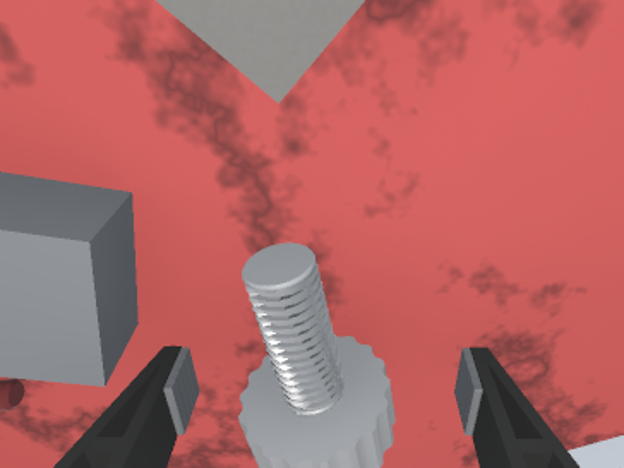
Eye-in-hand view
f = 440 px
- In this picture, how far from the camera is the block at x=19, y=275, in cm? Format: JSON
- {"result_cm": 9.2}
- How far back from the lens is the point at x=398, y=297, in cm? Format: JSON
- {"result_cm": 12.0}
- What's the range from the camera to the bolt at x=318, y=402, in cm? Format: JSON
- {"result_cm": 10.4}
- How far from the camera would you say the point at x=480, y=129 is, in cm? Format: JSON
- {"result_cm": 9.4}
